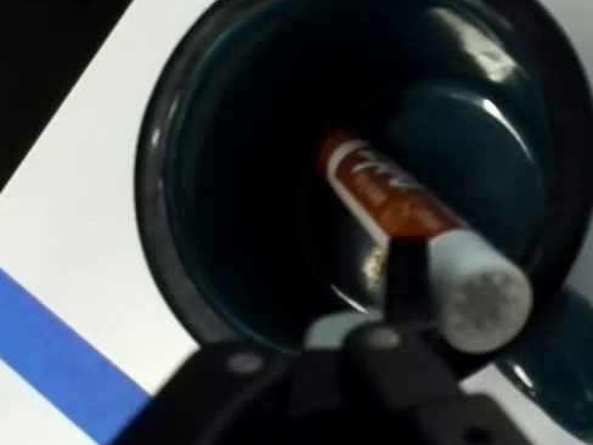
**Question:** Which is the more faraway one, the handle seen at [591, 375] or pixel [589, 60]?
**Answer:** pixel [589, 60]

**Question:** Which is the more faraway one, pixel [553, 313] or pixel [509, 404]?
**Answer:** pixel [509, 404]

**Question:** Which is the more faraway one, pixel [164, 314] or pixel [551, 440]?
**Answer:** pixel [164, 314]

**Question:** Which is the more faraway one, pixel [493, 388] or pixel [416, 396]?
**Answer:** pixel [493, 388]

**Question:** what is distance between pixel [509, 404] and the handle seen at [591, 375]
Answer in m.
**Answer:** around 0.084m

**Question:** Give the 3D distance separating pixel [493, 388] and pixel [553, 313]. Answer in m.
**Answer:** around 0.085m

